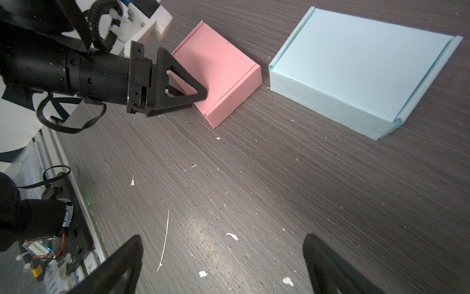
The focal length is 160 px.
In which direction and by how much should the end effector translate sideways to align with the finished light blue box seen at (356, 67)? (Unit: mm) About 150 mm right, I think.
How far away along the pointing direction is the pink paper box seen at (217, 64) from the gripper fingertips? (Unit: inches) Estimated 8.8 in.
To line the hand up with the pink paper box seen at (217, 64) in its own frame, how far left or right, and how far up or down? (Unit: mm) Go 7 mm left and 81 mm up.
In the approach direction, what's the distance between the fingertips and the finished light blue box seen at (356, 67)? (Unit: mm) About 139 mm, forward only.
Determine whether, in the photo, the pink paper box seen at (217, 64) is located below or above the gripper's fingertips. The pink paper box seen at (217, 64) appears above the gripper's fingertips in the photo.
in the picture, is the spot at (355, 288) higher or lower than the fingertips The spot at (355, 288) is lower in the picture.
